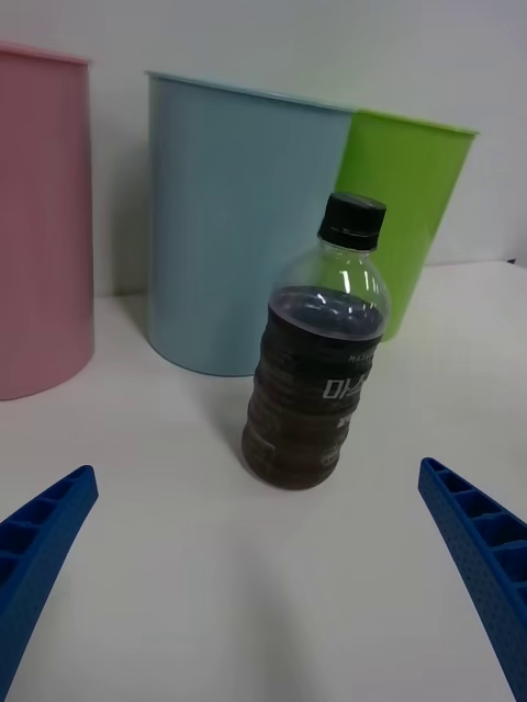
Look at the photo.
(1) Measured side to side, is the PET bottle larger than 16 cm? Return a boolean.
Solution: false
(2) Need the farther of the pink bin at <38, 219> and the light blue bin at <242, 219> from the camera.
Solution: the light blue bin
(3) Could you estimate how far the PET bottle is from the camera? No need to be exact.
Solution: approximately 23 cm
